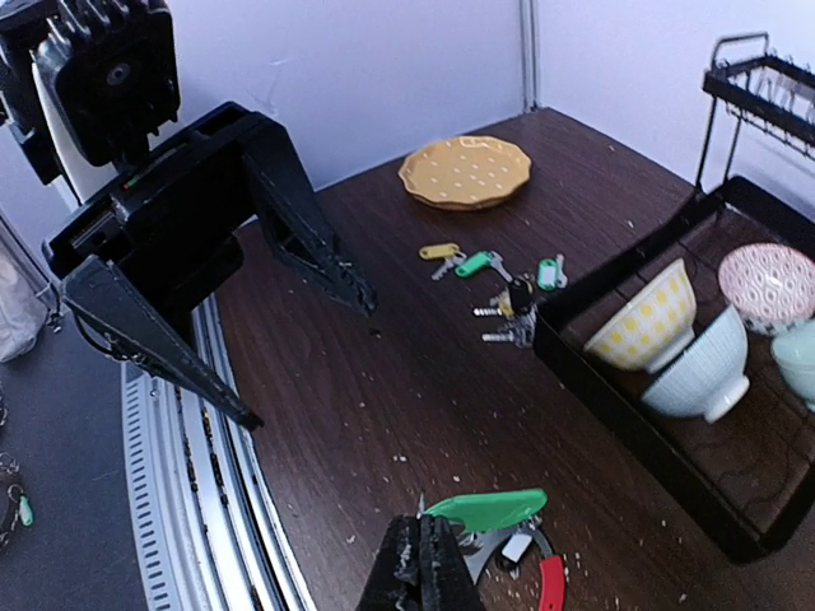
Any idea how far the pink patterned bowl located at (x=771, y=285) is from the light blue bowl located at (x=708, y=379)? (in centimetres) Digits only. 21.5
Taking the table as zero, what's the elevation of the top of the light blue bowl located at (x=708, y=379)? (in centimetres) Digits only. 11.8
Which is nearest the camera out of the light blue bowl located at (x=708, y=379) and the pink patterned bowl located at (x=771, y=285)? light blue bowl
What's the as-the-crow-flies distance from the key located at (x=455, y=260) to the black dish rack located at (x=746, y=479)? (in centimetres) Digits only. 39.5
